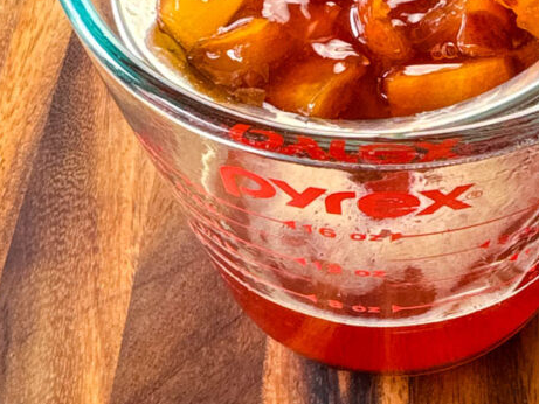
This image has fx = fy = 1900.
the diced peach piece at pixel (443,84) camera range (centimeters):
35
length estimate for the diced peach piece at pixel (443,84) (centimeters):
2
